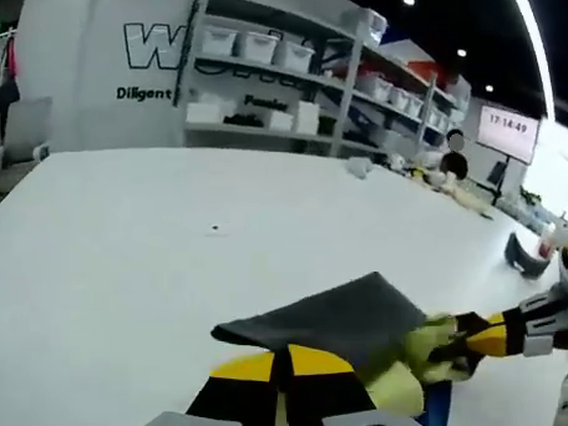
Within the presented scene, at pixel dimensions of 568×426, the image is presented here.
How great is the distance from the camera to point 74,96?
1579mm

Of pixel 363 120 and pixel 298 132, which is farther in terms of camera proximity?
pixel 363 120

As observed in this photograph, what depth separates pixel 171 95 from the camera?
216.5cm

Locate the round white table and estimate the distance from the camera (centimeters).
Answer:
[95,269], 26.7 centimeters

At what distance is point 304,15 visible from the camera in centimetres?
186.6

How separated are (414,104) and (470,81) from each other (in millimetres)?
2977

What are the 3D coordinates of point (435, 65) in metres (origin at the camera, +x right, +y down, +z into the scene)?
(2.825, -2.801, 3.787)

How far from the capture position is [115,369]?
0.165m

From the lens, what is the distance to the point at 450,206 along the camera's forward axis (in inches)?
38.77

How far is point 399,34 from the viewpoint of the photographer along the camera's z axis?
320.9 cm

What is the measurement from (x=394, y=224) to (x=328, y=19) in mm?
3188

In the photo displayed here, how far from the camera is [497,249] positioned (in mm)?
652

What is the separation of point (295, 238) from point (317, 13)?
3267 millimetres

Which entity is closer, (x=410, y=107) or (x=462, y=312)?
(x=462, y=312)

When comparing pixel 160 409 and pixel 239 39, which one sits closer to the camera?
pixel 160 409

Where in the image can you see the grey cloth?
(334,313)

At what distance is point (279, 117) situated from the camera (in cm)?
233.3

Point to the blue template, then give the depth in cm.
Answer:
(439, 406), 17.3 cm

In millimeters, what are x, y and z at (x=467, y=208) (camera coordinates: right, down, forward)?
(897, -38, 1067)

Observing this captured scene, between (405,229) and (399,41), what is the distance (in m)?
4.155
